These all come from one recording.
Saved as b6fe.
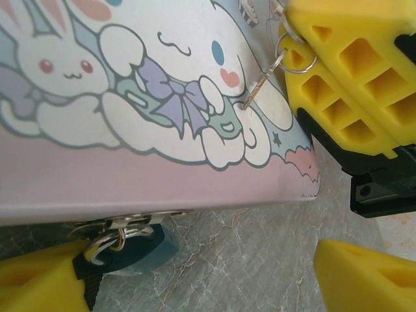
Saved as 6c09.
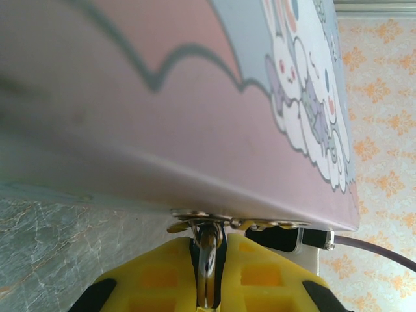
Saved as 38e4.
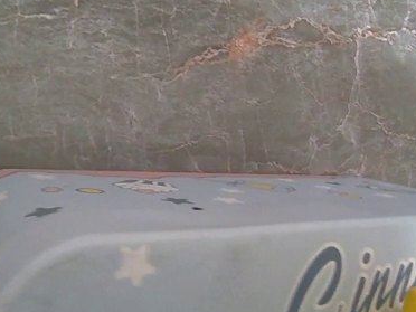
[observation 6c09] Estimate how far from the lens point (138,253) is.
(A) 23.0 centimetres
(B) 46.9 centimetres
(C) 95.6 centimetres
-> A
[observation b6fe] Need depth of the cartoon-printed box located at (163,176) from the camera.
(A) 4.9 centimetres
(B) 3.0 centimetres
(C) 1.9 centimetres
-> A
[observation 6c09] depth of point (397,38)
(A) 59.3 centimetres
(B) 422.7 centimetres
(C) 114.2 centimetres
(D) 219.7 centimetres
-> A
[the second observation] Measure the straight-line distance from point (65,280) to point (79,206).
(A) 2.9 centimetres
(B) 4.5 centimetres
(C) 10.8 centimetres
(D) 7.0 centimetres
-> B
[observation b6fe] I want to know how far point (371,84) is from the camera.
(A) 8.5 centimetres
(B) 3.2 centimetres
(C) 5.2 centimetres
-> A
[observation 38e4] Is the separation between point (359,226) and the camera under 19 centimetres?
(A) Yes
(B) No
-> A
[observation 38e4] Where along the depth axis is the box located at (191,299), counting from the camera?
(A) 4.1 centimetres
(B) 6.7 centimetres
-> B
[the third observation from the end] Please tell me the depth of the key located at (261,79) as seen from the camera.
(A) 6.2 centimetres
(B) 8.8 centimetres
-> B
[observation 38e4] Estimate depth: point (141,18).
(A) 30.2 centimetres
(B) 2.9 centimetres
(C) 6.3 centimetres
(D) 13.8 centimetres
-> D
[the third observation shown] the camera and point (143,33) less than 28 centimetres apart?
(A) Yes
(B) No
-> A
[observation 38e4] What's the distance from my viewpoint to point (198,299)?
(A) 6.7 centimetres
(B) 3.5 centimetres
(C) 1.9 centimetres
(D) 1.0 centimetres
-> A
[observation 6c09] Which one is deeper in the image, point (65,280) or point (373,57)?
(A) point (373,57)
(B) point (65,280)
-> A
